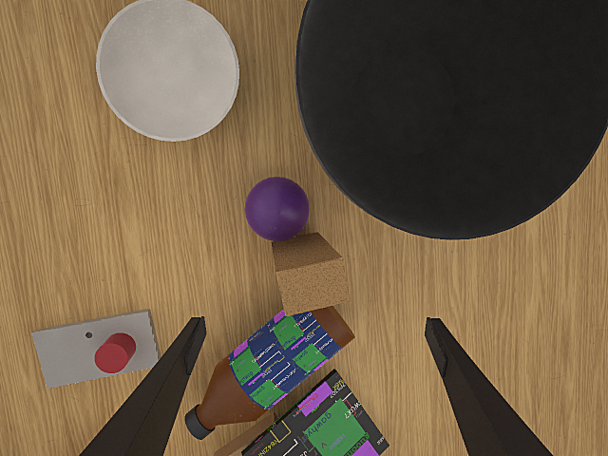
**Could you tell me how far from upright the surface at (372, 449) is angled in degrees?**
approx. 75°

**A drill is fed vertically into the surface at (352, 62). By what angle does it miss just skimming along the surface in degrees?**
approx. 50°

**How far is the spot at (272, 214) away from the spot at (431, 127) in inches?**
approx. 7.7 inches

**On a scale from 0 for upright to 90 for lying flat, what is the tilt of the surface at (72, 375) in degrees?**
approx. 90°

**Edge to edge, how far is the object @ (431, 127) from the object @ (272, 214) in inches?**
approx. 1.5 inches

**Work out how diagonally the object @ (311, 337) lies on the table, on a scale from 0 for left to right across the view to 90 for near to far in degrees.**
approx. 39°

